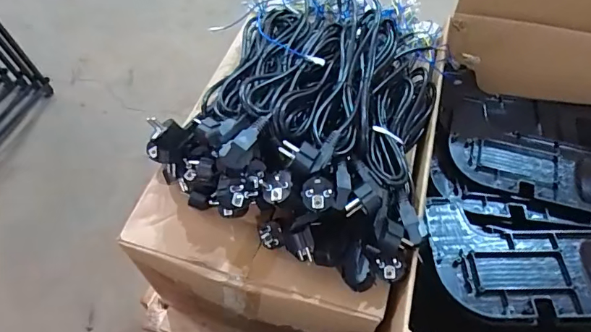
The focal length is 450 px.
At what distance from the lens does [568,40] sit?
768 mm

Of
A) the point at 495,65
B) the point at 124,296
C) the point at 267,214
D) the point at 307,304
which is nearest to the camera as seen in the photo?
the point at 307,304

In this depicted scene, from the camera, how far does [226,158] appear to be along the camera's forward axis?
476mm

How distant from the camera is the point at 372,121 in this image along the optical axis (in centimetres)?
60.5

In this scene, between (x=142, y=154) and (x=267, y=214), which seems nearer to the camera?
(x=267, y=214)

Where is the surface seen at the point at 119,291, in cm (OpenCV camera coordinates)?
(-56.5, 40.1, 152.2)

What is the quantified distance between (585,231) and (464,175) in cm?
18.0

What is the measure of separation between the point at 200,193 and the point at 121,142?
130.1 centimetres

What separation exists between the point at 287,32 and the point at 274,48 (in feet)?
0.191

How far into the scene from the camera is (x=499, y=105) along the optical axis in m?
0.791

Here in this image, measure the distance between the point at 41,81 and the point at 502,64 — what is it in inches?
73.59

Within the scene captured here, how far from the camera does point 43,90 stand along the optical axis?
1952 millimetres

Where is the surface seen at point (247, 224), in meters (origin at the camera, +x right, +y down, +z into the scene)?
(-0.063, 0.077, 0.614)

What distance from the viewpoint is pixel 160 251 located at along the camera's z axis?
578 millimetres

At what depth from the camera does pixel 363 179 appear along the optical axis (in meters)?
0.529

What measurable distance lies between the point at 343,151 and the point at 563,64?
1.806 ft

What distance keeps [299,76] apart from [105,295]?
4.066 ft

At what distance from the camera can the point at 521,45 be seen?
0.796 meters

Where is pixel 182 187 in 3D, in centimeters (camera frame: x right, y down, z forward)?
(-15.2, 2.8, 62.1)

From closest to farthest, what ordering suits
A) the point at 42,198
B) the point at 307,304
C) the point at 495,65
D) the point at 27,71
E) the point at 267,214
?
the point at 307,304 → the point at 267,214 → the point at 495,65 → the point at 42,198 → the point at 27,71

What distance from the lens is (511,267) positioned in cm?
59.7

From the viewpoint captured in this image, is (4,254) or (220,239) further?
(4,254)

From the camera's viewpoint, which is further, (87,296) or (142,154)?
(142,154)
